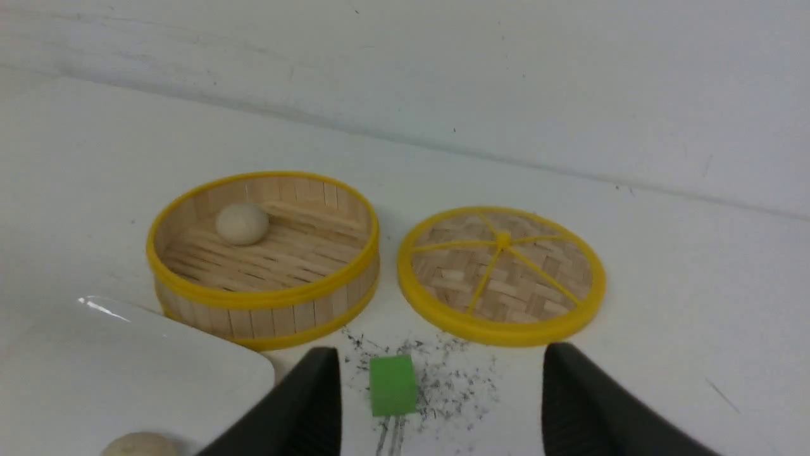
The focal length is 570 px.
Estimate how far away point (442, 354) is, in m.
0.529
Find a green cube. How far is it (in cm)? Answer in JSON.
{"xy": [392, 374], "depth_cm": 46.5}
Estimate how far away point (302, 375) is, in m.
0.101
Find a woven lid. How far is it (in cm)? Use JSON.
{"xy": [502, 274], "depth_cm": 57.8}
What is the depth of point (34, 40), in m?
1.013
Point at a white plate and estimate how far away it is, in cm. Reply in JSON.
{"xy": [114, 372], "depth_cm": 48.8}
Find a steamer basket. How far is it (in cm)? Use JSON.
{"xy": [268, 293], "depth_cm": 49.1}
